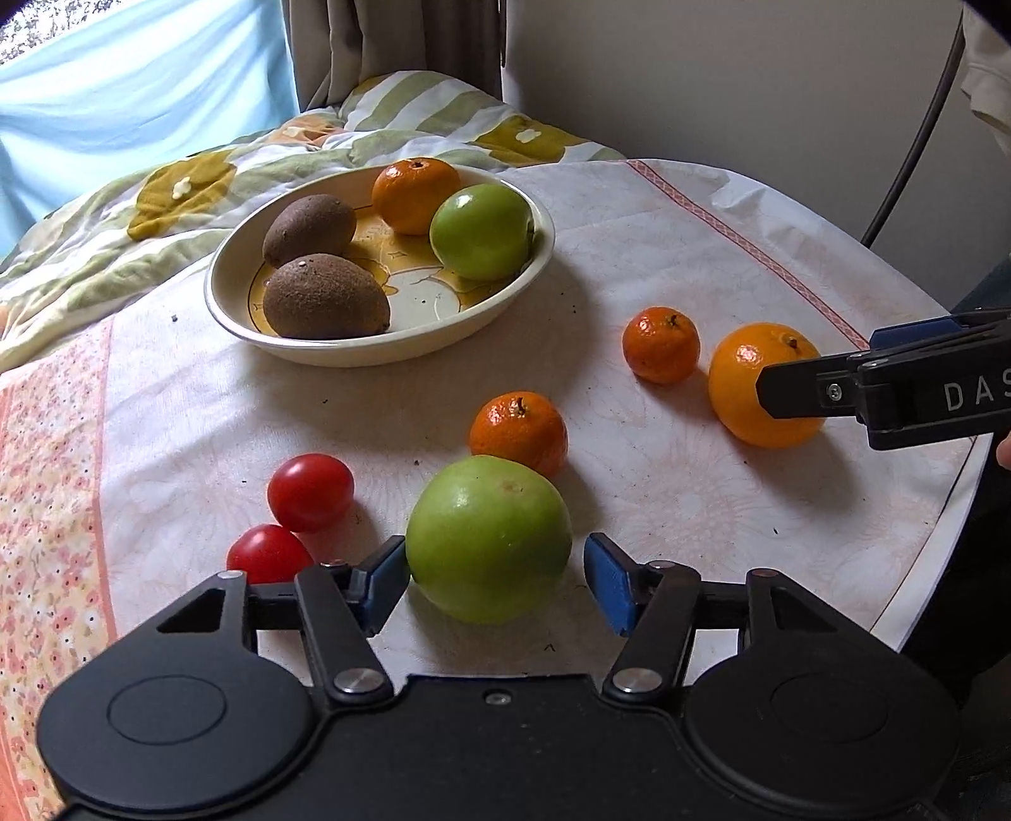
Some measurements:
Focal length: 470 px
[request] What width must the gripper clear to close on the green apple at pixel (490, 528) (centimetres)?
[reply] 4.5 centimetres
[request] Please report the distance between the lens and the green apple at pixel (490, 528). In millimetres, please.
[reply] Its depth is about 119 millimetres.
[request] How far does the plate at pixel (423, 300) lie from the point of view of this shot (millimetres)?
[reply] Close to 238 millimetres.
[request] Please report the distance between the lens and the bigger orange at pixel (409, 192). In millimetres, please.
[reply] Approximately 245 millimetres.
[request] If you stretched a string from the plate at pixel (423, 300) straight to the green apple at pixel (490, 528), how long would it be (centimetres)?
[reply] approx 15.7 centimetres
